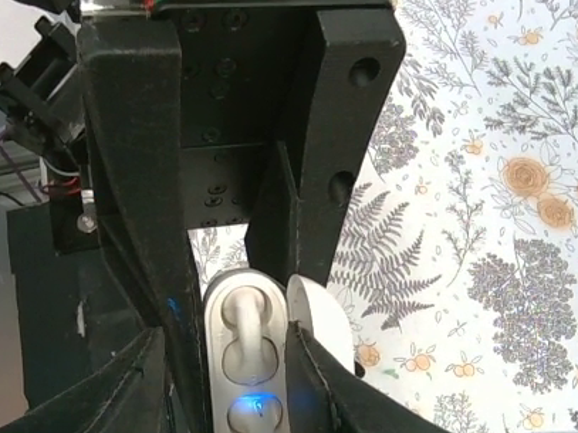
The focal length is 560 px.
Operator: How much deeper does pixel (x=507, y=304) sit in the image than pixel (x=301, y=94)? Give it in millimetres. Leave out the unit.
Robot: 332
Operator: Tell me the distance between the camera and pixel (x=524, y=426). Give it in millimetres. Leave out the unit.
Robot: 439
Operator: Checking: how far is pixel (x=206, y=9) from my camera right now? Give it in millimetres. Leave out the unit.
Robot: 129
